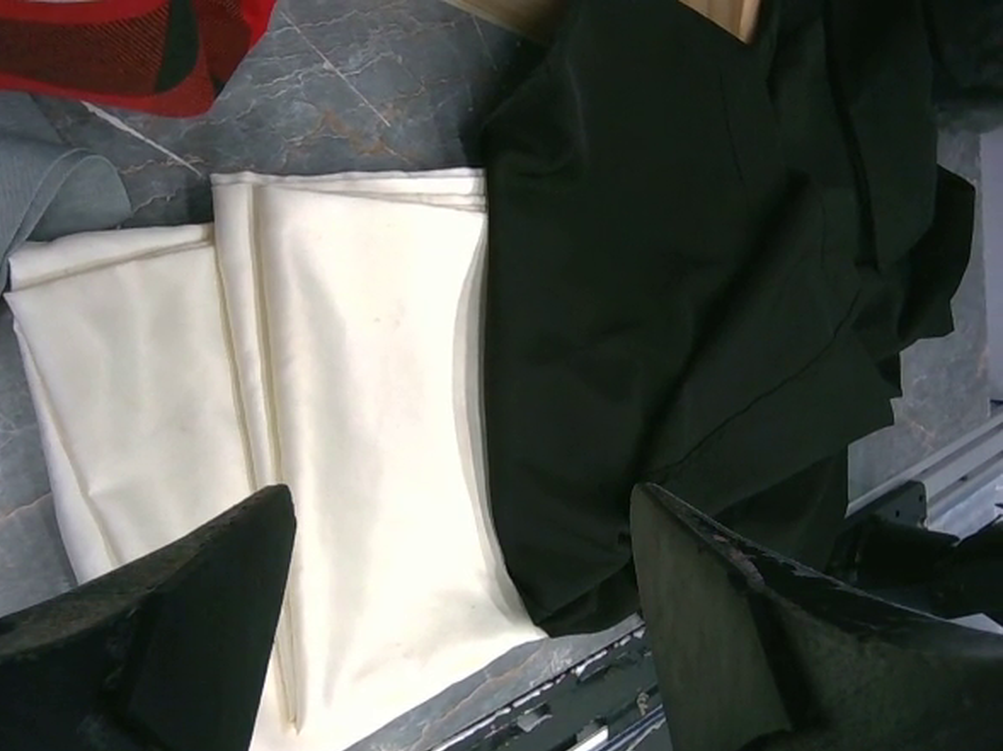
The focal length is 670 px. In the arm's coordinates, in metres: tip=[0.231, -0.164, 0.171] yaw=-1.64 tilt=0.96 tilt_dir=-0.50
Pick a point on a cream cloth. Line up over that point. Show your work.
Cream cloth: at (290, 341)
Going straight down, the gripper lands at: (281, 443)
Error right in the image ≈ 0.002 m
Error up in the image ≈ 0.041 m
Image right, in the arm's axes = (cos(yaw), sin(yaw)) = (cos(-1.64), sin(-1.64)) = (-0.069, -0.998)
Image up, in the arm's axes = (-sin(yaw), cos(yaw)) = (0.998, -0.069)
Move = error right × image right + error up × image up = 0.002 × (-0.069, -0.998) + 0.041 × (0.998, -0.069) = (0.041, -0.005) m
New position = tip + move = (0.231, -0.164) + (0.041, -0.005) = (0.272, -0.169) m
Length of the move = √(0.041² + (-0.005)²) = 0.041 m
Already lined up (within 0.02 m)? 0.041 ≥ 0.02, so no
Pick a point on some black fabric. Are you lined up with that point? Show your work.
Black fabric: at (727, 229)
Going straight down, the gripper lands at: (281, 443)
Error right in the image ≈ 0.230 m
Error up in the image ≈ 0.106 m
Image right, in the arm's axes = (cos(yaw), sin(yaw)) = (cos(-1.64), sin(-1.64)) = (-0.069, -0.998)
Image up, in the arm's axes = (-sin(yaw), cos(yaw)) = (0.998, -0.069)
Move = error right × image right + error up × image up = 0.230 × (-0.069, -0.998) + 0.106 × (0.998, -0.069) = (0.090, -0.237) m
New position = tip + move = (0.231, -0.164) + (0.090, -0.237) = (0.321, -0.401) m
Length of the move = √(0.090² + (-0.237)²) = 0.254 m
Lined up (within 0.02 m)? 0.254 ≥ 0.02, so no
